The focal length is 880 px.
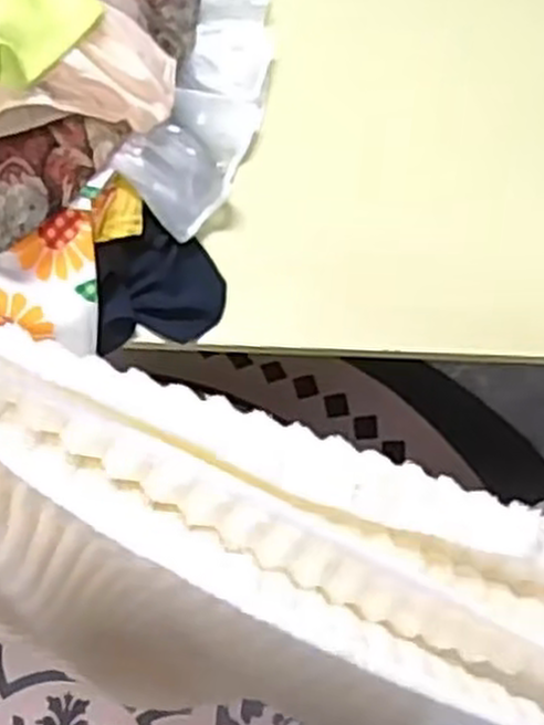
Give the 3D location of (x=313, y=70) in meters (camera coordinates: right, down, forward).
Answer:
(0.054, -0.425, 1.410)

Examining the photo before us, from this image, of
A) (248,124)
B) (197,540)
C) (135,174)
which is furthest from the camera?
(248,124)

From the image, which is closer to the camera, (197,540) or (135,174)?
(197,540)

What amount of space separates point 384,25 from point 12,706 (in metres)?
1.189

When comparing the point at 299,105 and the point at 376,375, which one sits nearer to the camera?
the point at 299,105

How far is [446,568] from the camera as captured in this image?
0.372m

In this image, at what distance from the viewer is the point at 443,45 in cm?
135.1

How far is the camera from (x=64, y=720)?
4.456 ft

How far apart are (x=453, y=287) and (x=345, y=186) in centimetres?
23.1

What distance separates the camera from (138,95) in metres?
0.818

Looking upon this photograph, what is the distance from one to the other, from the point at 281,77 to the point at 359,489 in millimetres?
1160

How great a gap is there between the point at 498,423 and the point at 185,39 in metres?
0.958

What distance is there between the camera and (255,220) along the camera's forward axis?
57.39 inches

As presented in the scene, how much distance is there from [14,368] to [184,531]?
0.089m

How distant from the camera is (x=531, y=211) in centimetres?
137.5

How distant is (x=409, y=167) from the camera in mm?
1395

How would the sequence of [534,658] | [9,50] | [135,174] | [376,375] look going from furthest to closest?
1. [376,375]
2. [135,174]
3. [9,50]
4. [534,658]

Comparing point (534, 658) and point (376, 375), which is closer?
point (534, 658)

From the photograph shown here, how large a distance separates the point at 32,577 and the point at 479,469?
1.356m

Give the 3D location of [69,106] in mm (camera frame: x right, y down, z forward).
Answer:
(-183, -225, 811)

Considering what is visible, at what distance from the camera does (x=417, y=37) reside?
1357mm

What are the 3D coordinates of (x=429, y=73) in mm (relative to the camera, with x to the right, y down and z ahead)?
(213, -396, 1357)

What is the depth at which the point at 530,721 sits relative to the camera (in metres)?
0.368
